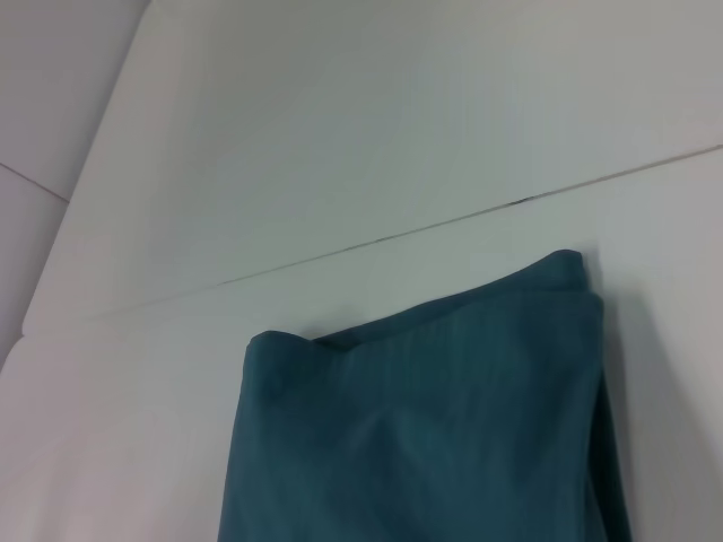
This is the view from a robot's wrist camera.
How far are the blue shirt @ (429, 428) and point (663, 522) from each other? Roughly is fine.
12 cm
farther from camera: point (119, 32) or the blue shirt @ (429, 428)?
Point (119, 32)
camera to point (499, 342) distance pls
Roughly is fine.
37 cm
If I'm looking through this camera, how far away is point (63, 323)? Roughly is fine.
78 cm
